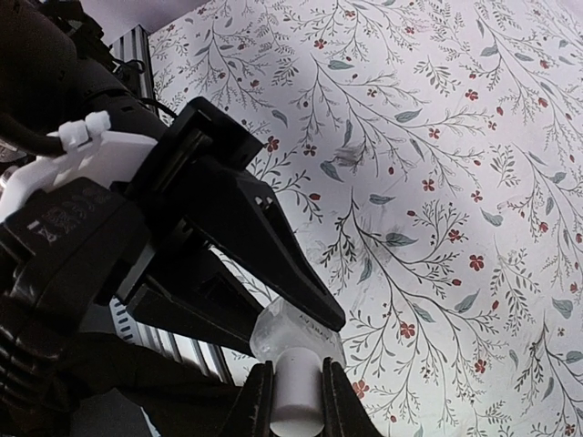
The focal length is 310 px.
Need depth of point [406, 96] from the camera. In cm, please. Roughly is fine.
The depth is 33 centimeters.
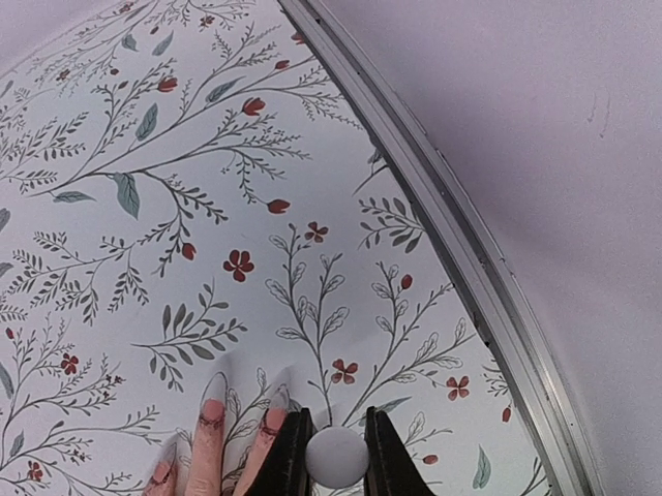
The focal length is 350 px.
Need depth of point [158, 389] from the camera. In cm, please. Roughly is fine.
The depth is 17 centimeters.
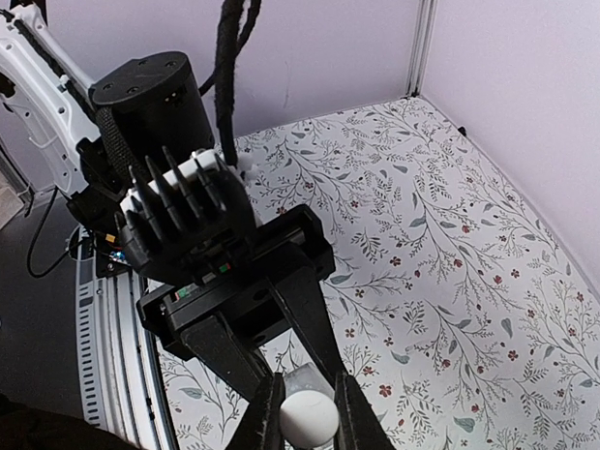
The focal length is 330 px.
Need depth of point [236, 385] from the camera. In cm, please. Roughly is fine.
The depth is 12 centimeters.
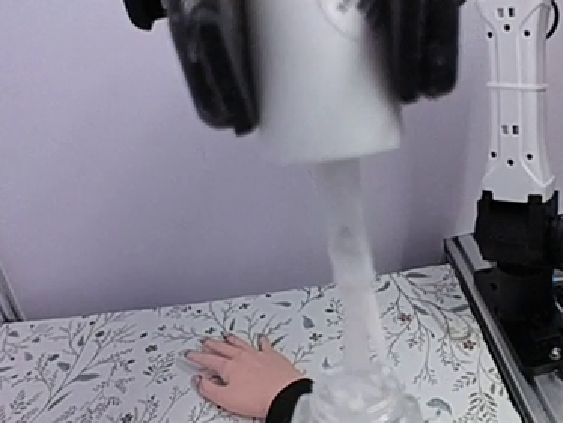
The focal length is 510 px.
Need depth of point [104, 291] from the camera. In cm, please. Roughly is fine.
The depth is 79 centimeters.
